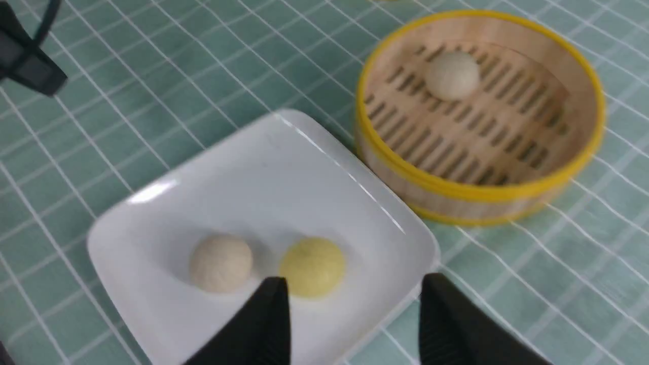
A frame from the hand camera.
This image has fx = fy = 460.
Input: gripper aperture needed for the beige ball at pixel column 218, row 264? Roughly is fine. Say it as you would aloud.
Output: Fifty millimetres.
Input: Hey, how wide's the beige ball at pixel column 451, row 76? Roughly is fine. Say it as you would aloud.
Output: Fifty-two millimetres.
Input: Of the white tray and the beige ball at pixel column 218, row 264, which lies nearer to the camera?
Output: The beige ball.
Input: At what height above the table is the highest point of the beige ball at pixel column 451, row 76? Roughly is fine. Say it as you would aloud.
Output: Sixty-three millimetres.
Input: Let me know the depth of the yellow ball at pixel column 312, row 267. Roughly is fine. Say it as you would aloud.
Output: Three hundred sixty-one millimetres.
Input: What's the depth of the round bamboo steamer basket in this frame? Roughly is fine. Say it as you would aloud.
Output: Four hundred fifty-one millimetres.
